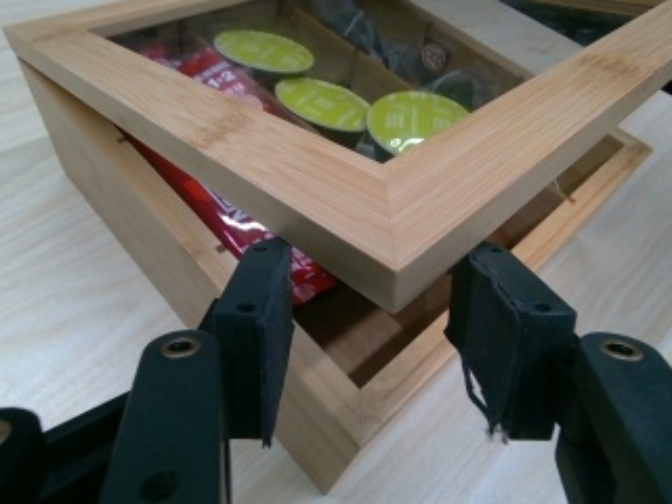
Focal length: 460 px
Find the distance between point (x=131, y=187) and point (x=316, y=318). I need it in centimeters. Estimated: 10.3 centimeters.
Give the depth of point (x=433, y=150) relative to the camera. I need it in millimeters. About 107 millimeters from the camera.
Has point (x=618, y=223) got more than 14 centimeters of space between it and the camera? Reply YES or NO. YES
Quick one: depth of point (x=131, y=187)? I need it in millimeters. Point (x=131, y=187) sits about 173 millimeters away.
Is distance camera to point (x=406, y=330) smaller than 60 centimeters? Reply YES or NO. YES
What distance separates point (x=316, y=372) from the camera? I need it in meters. 0.138 meters from the camera.
